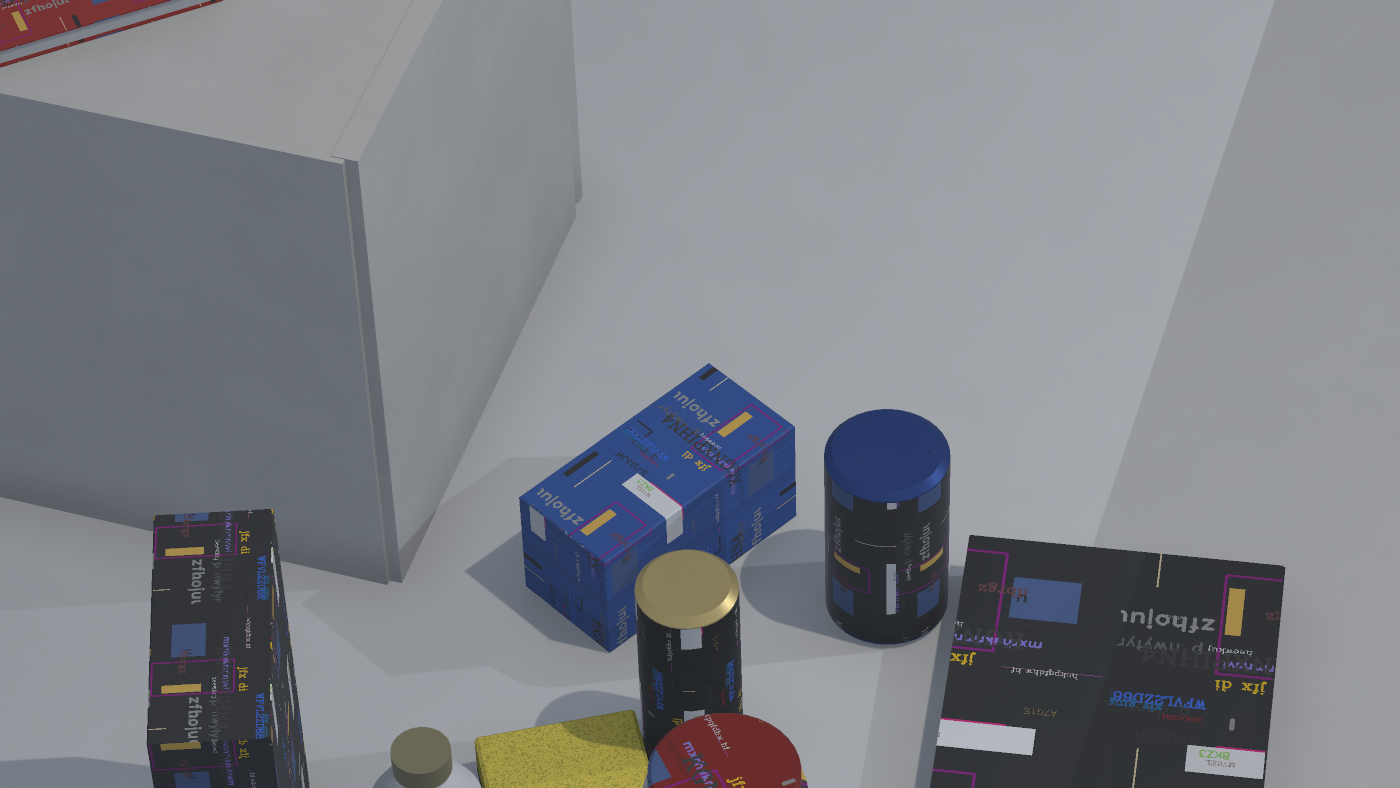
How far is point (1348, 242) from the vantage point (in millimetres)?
2851

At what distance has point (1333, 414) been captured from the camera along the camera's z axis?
2.758 metres

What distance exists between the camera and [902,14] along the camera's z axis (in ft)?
9.824

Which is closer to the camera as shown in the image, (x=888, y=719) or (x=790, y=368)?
(x=888, y=719)

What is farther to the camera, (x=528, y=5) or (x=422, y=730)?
(x=528, y=5)

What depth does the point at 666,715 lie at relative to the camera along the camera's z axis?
2546 mm

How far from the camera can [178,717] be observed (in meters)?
2.344

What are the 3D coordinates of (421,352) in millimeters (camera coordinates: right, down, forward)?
(-148, -22, 2634)

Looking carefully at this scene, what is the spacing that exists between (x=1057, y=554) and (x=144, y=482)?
0.497 m

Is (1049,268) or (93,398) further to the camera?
(1049,268)

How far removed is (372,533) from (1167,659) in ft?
1.415

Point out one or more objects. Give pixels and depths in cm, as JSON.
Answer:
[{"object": "box", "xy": [657, 500], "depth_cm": 262.8}]

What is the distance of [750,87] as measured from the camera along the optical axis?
295.3cm

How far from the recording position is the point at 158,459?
2673 mm

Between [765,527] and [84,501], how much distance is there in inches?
14.77

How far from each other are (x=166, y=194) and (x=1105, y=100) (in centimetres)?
66.8

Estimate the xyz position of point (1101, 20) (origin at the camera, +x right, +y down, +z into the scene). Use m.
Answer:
(0.242, -0.225, 2.986)

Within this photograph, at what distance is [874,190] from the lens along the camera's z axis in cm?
289.0
